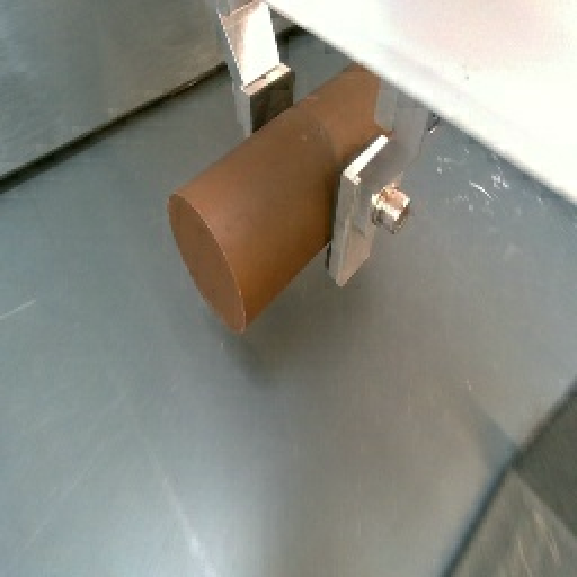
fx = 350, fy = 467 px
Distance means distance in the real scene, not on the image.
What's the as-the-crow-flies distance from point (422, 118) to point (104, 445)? 14.5 cm
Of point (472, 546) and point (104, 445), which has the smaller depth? Point (472, 546)
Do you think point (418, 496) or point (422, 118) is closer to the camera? Point (422, 118)
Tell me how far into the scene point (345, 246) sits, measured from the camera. 12.7 cm
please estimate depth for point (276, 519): 12.8 cm
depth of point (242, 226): 11.0 cm
